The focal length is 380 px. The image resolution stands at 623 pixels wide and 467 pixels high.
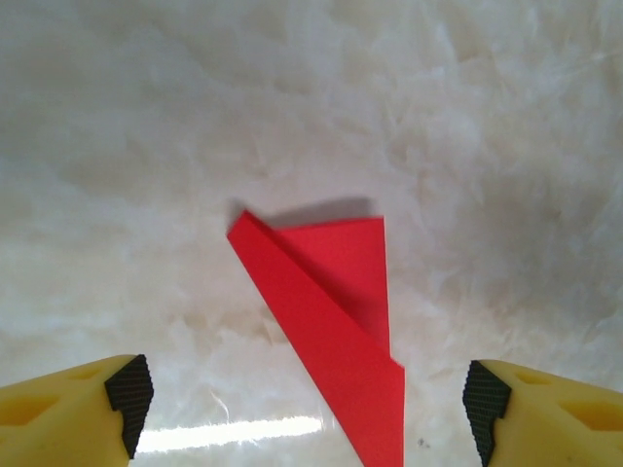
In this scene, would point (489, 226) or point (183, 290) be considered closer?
point (183, 290)

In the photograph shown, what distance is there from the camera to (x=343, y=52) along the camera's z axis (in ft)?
0.658

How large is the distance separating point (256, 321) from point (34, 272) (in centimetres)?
9.7

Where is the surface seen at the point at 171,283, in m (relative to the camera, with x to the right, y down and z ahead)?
(-0.060, 0.021, 0.172)

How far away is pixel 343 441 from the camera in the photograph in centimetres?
21.9

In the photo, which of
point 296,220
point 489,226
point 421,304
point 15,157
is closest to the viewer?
point 15,157

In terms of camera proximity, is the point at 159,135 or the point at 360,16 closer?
the point at 159,135

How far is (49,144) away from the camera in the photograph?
0.488ft

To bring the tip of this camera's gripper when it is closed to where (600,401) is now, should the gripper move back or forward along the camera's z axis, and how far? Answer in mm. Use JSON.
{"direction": "back", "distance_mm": 23}

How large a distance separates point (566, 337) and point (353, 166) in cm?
23.8

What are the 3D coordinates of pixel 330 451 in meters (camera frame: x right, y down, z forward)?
(0.014, 0.122, 0.215)

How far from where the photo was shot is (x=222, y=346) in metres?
0.184

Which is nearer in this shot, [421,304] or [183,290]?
[183,290]

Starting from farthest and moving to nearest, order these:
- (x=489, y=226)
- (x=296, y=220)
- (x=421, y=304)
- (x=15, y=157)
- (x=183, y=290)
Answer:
(x=489, y=226)
(x=421, y=304)
(x=296, y=220)
(x=183, y=290)
(x=15, y=157)

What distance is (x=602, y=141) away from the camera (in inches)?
12.05

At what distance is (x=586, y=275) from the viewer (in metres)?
0.310

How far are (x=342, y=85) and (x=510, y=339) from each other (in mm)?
214

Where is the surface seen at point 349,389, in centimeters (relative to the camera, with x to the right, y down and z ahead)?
(2.4, 8.3, 20.8)

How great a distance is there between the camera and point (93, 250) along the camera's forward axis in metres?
0.158

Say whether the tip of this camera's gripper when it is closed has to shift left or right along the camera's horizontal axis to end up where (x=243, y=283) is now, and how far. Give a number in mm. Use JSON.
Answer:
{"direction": "left", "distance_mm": 31}

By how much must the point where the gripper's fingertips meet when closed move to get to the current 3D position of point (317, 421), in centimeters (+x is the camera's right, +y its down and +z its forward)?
(0.6, 6.8, 11.7)

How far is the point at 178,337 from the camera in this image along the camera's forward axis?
0.175m

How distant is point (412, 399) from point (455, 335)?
1.98 inches

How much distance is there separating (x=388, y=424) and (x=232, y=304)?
11.5 cm

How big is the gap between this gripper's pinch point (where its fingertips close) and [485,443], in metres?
0.043

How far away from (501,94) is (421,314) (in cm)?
15.6

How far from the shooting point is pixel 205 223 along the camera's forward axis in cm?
17.7
